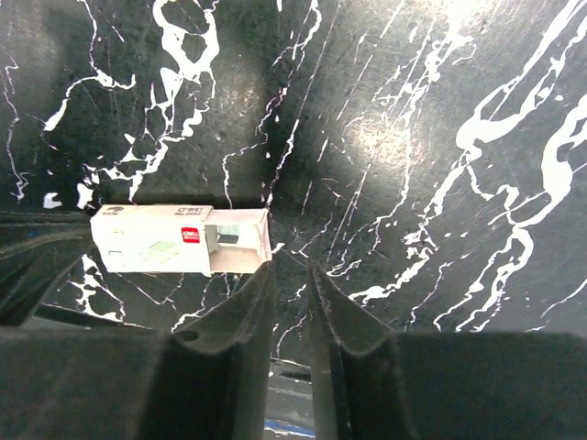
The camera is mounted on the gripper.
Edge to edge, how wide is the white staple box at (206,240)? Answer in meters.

0.033 metres

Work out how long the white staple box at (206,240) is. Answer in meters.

0.083 metres

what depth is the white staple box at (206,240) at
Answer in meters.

0.168 metres

